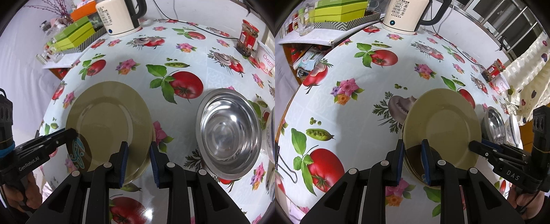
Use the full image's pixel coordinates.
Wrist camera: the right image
- Not the pixel distance, the real one: how far is the olive-green plate at (444, 126) from the steel bowl at (494, 125)? Report lengths in mm. Roughly is fine. Return JSON.
- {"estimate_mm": 237}
- Tell me whether the steel bowl at (494, 125) is closer to the camera than the olive-green plate at (444, 126). Return JSON.
- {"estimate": false}
- Which is nearer to us in this shot, the spot at (442, 86) or the spot at (351, 138)? Return JSON.
- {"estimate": "spot at (351, 138)"}
- What's the camera depth reading for the spot at (480, 86)? Report lengths in mm. Roughly is fine. Return JSON.
- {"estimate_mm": 352}
- What margin of depth does the spot at (334, 51) have over the spot at (417, 133)? Report lengths in mm. Roughly is fine. Return JSON.
- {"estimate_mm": 43}
